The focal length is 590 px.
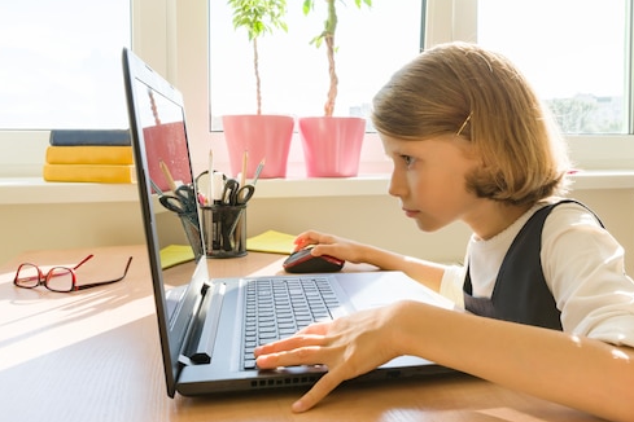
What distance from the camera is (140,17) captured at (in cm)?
151

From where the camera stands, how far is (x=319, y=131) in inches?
55.0

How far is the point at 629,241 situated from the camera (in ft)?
5.27

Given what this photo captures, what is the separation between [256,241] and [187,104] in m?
0.45

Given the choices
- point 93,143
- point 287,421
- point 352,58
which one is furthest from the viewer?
point 352,58

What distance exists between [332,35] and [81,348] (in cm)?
102

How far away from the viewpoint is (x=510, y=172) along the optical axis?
0.80m

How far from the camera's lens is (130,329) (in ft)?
2.35

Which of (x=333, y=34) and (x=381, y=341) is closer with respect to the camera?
(x=381, y=341)

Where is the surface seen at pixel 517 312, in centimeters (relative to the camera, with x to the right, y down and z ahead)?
(26, 13, 74)

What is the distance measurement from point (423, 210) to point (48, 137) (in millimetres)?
1046

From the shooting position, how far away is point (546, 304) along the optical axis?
2.34ft

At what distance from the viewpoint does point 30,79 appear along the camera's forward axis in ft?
4.87

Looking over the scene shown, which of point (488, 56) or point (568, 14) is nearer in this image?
point (488, 56)

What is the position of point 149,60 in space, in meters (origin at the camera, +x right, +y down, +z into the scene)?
(-0.42, -0.38, 1.50)

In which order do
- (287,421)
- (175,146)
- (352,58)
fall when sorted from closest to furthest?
(287,421) → (175,146) → (352,58)

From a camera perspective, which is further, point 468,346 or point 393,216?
point 393,216

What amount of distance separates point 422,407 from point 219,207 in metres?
0.73

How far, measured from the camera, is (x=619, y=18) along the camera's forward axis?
1831 mm

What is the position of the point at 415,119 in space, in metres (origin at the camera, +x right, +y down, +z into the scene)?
(0.14, -0.13, 0.81)

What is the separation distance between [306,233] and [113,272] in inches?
13.6

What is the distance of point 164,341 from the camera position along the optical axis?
18.8 inches

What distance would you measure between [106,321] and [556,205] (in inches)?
23.3
